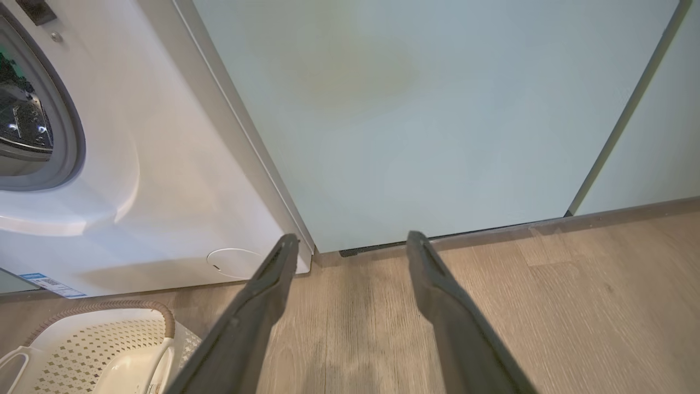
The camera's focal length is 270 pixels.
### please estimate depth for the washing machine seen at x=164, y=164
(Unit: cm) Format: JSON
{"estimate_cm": 29.9}

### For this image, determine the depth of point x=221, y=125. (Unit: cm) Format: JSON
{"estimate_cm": 26.9}

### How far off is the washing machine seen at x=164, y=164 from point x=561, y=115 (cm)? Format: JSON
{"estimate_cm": 44.9}

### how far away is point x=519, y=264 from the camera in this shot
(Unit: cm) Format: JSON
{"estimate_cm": 46.9}

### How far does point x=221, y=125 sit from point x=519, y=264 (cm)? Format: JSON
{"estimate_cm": 51.7}

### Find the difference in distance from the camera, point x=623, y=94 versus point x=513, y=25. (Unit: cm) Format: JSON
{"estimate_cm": 5.1}

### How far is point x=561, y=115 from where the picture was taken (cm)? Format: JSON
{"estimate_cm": 28.5}

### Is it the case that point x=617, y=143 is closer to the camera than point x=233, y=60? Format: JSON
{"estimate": false}

